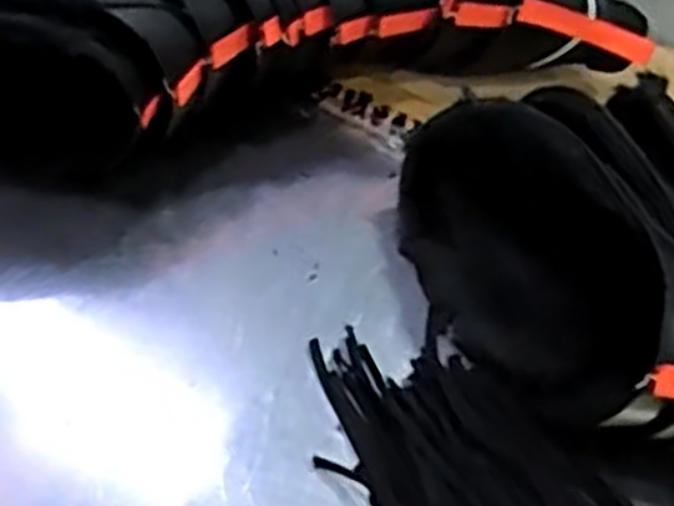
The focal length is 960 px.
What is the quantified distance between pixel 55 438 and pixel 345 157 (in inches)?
10.38

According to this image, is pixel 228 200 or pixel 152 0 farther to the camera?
pixel 228 200

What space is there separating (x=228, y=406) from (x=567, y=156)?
210 mm

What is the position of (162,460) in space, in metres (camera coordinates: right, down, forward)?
(-0.086, 0.101, 0.465)

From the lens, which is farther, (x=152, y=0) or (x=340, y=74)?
(x=340, y=74)

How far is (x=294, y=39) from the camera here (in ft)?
1.93

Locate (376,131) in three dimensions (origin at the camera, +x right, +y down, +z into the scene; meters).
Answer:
(0.025, -0.081, 0.638)

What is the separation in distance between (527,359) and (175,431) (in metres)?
0.18

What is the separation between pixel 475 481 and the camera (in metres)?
0.46

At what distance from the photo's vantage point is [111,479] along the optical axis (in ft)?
1.51

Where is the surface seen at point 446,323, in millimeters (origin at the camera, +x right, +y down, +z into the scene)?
(58, 38, 532)

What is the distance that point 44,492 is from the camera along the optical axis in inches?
17.77

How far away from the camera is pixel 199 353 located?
50.6 centimetres

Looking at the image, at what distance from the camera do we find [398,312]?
0.54 m

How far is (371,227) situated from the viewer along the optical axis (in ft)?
1.90

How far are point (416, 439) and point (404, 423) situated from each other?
1.0 centimetres

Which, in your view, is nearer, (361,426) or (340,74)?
(361,426)

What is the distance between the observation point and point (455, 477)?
1.516 ft

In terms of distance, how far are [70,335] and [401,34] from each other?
28.1 cm

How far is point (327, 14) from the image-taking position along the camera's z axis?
1.927 ft

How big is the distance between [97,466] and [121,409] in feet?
0.11
